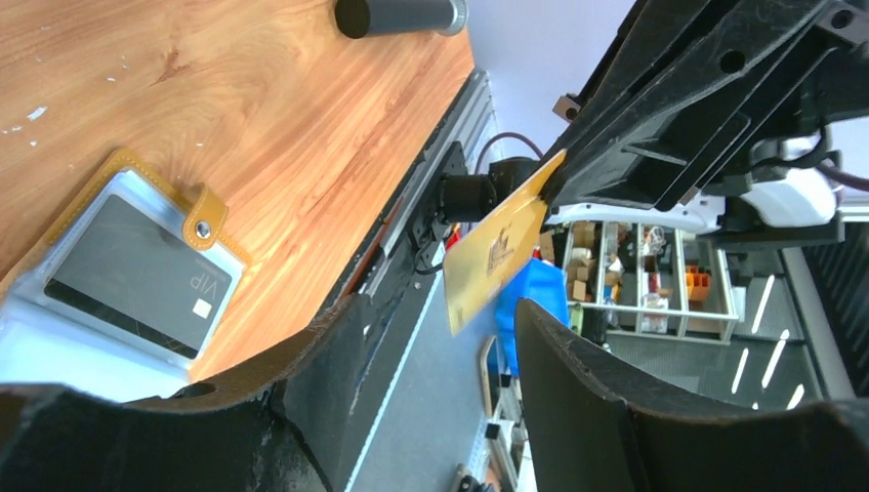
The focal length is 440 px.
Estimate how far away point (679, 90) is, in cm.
15.2
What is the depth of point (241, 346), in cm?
29.6
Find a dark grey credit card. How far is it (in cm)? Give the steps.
Location: (134, 277)
Edges: (77, 241), (207, 333)
Apparent size = √((207 − 77)² + (333 − 241)²) = 159 px
True size ≈ 8.2 cm
Distance = focal length × true size ÷ apparent size = 440 × 8.2 ÷ 159 = 22.7 cm
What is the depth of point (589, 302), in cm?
453.8
